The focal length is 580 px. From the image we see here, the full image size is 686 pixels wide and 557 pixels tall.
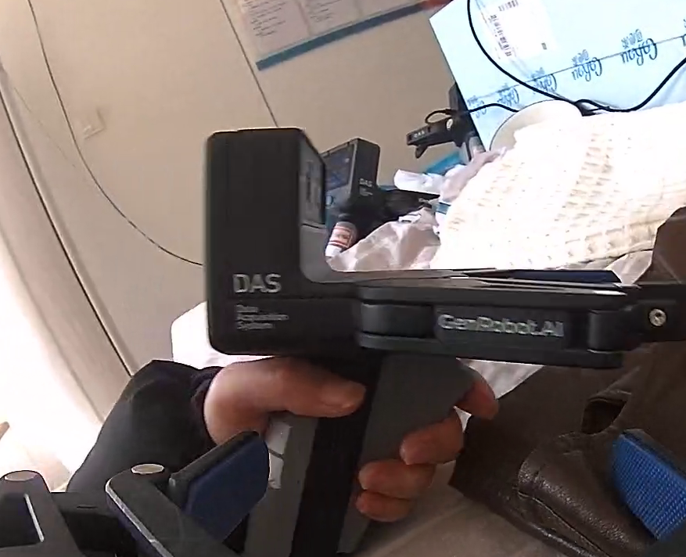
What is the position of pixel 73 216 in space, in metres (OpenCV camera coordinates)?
(-0.911, -0.209, 1.808)

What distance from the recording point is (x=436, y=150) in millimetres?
985

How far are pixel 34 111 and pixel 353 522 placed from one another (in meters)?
2.008

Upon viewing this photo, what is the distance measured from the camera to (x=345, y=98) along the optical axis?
208.9 centimetres

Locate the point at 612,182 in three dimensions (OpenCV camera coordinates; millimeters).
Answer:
(213, -79, 428)

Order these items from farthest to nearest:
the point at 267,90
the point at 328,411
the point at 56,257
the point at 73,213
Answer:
1. the point at 267,90
2. the point at 73,213
3. the point at 56,257
4. the point at 328,411

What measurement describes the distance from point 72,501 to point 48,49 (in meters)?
2.135

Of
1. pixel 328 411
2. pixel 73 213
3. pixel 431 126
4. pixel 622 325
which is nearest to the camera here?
pixel 622 325

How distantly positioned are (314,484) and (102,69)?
6.529 ft

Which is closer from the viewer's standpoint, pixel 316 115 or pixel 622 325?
pixel 622 325

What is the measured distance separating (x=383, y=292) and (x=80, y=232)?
1895 millimetres

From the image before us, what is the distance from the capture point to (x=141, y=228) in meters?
1.897

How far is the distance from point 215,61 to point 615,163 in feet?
5.827

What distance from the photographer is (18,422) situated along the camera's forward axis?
5.073 feet

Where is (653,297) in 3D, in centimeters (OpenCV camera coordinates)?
(8.9, 0.5, 15.2)

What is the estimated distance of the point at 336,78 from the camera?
206.9 cm

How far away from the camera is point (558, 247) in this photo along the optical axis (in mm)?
393

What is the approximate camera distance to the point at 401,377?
8.07 inches

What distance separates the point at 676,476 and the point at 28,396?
5.678 feet

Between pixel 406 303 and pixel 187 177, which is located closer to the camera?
pixel 406 303

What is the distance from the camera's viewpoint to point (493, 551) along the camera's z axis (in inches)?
7.41

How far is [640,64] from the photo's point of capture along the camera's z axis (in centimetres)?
46.0

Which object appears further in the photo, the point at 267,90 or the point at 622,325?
the point at 267,90
